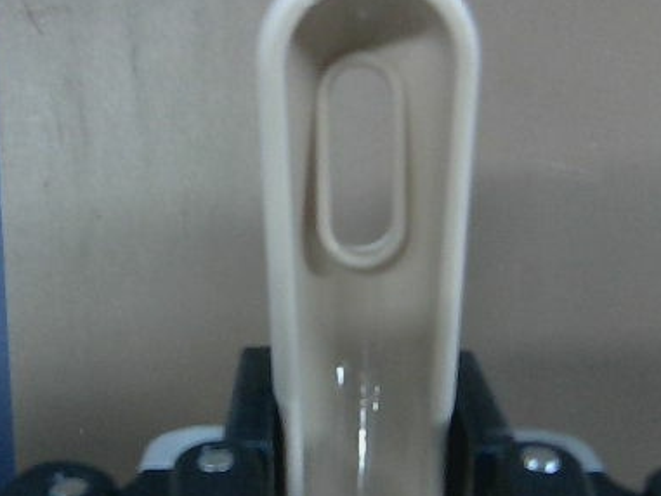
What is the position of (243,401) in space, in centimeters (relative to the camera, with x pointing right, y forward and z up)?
(-1.4, 13.3, -2.5)

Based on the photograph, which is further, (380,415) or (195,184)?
(195,184)

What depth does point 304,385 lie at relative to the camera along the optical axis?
0.512 ft

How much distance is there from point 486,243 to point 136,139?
113 mm

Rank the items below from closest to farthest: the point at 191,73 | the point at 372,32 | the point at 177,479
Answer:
1. the point at 177,479
2. the point at 372,32
3. the point at 191,73

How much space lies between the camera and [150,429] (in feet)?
0.836

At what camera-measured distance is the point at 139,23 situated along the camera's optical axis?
9.74 inches

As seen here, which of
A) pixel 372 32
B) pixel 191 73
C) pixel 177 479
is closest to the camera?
pixel 177 479

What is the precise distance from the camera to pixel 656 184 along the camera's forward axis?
0.252 metres

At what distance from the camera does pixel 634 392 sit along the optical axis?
25.6cm

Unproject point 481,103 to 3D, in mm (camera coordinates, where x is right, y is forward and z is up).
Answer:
(46, 250, 45)

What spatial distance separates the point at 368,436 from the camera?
0.159 metres

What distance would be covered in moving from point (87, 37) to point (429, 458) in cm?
17.2

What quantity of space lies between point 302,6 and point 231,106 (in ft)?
0.423

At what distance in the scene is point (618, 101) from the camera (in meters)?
0.251

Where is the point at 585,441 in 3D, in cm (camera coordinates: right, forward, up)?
(7.9, 25.6, -6.0)

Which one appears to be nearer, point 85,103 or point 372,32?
point 372,32

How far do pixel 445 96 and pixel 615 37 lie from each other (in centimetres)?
11.9

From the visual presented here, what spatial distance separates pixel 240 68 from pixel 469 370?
137 millimetres

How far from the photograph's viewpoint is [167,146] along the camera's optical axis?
0.250m

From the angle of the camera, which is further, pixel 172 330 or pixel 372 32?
pixel 172 330

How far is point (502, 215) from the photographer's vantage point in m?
0.252

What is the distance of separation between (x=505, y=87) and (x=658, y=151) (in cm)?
5.1
